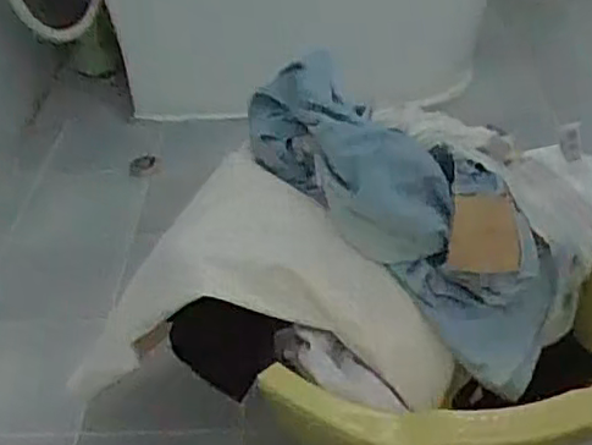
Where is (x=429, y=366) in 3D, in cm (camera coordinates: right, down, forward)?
(10.3, 11.1, 58.7)

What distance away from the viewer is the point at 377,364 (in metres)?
0.583

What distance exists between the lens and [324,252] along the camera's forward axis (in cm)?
59.6

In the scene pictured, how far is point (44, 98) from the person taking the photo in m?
1.095

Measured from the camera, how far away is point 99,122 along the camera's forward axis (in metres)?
1.150

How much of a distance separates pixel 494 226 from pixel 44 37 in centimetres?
79.9

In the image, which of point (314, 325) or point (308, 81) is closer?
point (314, 325)

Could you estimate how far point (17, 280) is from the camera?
1.034 meters

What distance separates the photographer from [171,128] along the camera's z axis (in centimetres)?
117.5

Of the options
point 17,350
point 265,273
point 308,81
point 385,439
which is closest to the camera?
point 385,439

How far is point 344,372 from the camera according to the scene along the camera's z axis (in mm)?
570

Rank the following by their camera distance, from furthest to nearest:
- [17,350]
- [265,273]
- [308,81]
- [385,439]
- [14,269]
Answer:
[14,269] > [17,350] > [308,81] > [265,273] > [385,439]

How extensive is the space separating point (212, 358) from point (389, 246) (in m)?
0.167

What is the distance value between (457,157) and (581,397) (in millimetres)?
207

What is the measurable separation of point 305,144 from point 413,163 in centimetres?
13.0

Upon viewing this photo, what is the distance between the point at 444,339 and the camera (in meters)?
0.596

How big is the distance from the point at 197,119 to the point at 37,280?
0.345m

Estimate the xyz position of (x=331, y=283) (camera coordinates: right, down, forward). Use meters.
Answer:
(0.027, 0.047, 0.584)

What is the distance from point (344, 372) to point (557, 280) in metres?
0.216

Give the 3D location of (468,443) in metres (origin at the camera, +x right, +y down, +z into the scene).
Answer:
(0.109, 0.140, 0.478)

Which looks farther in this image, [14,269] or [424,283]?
[14,269]

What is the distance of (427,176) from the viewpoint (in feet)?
1.916

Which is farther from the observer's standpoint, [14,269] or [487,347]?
[14,269]
